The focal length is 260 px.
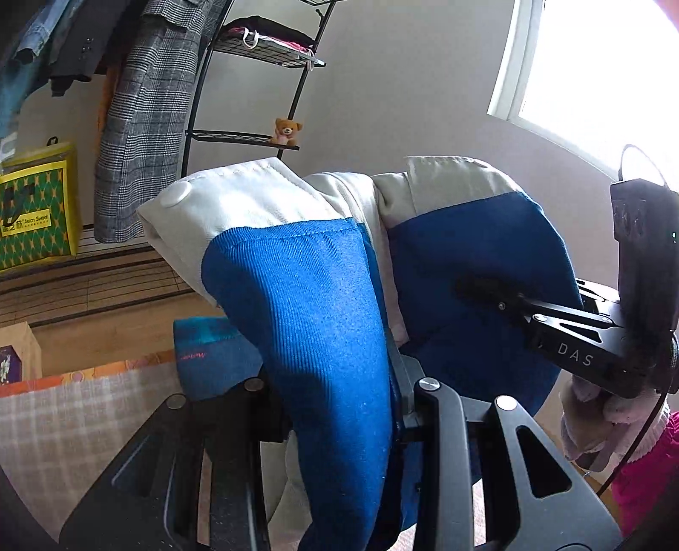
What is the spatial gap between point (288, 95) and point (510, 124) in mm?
968

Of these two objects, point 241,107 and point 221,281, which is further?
point 241,107

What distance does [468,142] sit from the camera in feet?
2.436

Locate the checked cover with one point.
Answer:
[62, 424]

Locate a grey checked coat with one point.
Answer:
(139, 105)

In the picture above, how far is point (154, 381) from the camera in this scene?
26.0cm

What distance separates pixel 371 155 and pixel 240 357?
984 millimetres

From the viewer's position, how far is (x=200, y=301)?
846 millimetres

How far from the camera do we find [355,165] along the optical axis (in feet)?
3.540

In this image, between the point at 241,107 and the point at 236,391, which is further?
the point at 241,107

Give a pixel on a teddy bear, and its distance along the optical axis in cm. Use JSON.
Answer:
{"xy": [287, 129], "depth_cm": 78.0}

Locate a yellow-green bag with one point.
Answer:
(34, 211)

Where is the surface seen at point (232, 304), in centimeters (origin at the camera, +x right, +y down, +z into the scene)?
(-3.1, 0.9, 7.2)

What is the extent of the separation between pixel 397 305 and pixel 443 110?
0.923m

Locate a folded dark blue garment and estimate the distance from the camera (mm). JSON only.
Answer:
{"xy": [211, 356], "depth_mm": 259}

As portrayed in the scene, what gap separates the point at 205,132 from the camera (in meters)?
0.678

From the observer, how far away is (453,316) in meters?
0.171

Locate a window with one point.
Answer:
(595, 63)

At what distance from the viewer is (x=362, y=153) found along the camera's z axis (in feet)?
3.428

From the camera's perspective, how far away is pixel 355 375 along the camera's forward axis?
0.072 m

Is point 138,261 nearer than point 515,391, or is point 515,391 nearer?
point 515,391

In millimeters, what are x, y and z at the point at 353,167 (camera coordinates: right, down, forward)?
(63, -477, 1088)

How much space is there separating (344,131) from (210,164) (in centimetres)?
62.4
